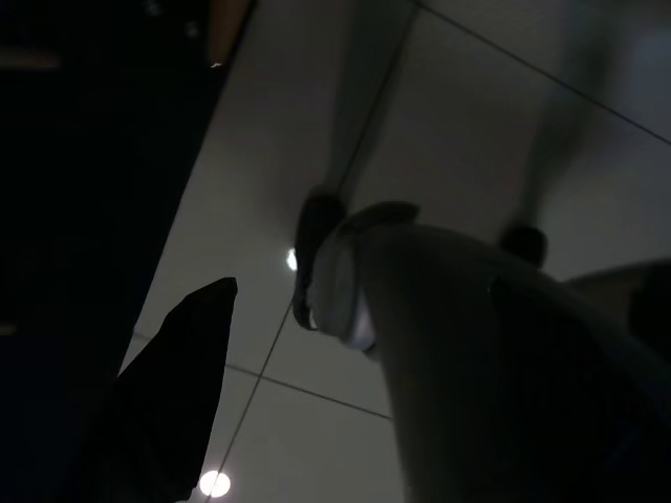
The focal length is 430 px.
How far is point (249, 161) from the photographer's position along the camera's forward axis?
1.774 feet

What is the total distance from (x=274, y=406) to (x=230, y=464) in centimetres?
11.6

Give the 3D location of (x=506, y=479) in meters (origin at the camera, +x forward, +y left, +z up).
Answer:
(0.083, -0.033, -0.045)

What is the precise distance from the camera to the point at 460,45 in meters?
0.531

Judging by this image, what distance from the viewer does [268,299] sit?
592 millimetres

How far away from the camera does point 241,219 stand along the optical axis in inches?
22.04

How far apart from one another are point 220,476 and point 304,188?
1.494 feet

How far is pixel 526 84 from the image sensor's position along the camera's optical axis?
1.844 feet

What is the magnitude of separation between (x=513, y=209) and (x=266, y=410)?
0.467 metres

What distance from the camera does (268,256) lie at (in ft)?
1.890

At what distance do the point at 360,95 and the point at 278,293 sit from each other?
11.19 inches

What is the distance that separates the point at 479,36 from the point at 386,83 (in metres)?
0.131

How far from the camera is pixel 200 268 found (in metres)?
0.569

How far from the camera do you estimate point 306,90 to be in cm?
52.5

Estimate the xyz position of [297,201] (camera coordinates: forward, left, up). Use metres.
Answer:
(0.562, 0.054, 0.064)

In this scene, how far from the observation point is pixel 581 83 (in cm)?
57.1

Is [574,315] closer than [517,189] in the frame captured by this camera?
Yes

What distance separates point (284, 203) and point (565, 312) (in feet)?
1.621

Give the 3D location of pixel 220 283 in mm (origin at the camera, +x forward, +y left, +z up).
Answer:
(107, 30, -8)

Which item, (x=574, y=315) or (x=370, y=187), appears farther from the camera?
(x=370, y=187)
